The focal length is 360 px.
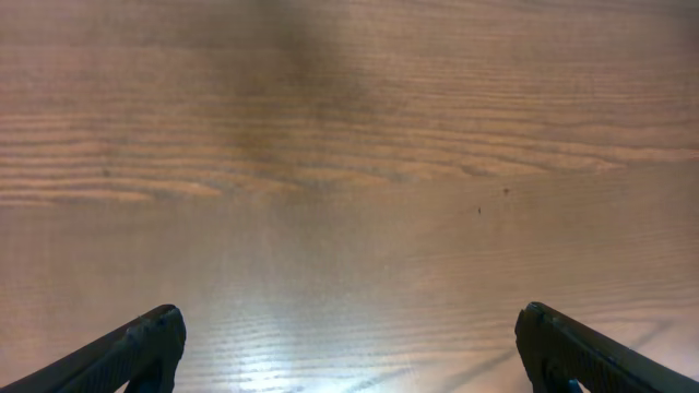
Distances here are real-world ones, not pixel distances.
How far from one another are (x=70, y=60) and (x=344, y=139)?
25.7 centimetres

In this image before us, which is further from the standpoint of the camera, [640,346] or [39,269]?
[640,346]

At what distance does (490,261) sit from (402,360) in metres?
0.135

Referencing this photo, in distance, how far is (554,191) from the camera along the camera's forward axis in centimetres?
38.9

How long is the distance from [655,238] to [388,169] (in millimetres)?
328

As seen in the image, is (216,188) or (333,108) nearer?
(216,188)

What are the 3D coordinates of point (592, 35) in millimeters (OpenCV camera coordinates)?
(288, -194, 420)

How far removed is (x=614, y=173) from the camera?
1.331 ft

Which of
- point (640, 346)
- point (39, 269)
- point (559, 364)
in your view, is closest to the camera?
point (559, 364)

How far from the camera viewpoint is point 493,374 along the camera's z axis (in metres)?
0.356

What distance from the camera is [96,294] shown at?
0.983ft

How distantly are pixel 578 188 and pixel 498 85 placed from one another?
14.6cm

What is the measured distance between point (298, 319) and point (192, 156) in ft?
0.588

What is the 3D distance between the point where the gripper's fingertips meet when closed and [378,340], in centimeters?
26.6

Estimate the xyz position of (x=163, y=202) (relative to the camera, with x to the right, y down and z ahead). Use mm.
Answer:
(-170, 5, 317)

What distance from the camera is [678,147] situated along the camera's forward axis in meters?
0.426

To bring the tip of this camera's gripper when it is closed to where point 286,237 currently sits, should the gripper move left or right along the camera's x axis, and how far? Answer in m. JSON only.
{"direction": "left", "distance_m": 0.060}

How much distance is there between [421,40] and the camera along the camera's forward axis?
0.379 metres

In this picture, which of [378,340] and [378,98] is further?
[378,98]

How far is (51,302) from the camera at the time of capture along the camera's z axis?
0.293 meters

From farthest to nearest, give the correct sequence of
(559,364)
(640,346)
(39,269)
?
1. (640,346)
2. (39,269)
3. (559,364)

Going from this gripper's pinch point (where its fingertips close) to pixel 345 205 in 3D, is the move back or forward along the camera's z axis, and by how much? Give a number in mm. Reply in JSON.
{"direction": "forward", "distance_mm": 251}

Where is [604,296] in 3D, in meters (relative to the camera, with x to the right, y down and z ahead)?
(0.278, 0.110, 0.387)

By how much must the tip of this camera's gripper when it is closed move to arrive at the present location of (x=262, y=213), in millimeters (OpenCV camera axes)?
(-83, -18, 236)

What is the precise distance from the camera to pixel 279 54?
1.149 ft

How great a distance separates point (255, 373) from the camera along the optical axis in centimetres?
31.6

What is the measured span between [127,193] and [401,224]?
0.254 m
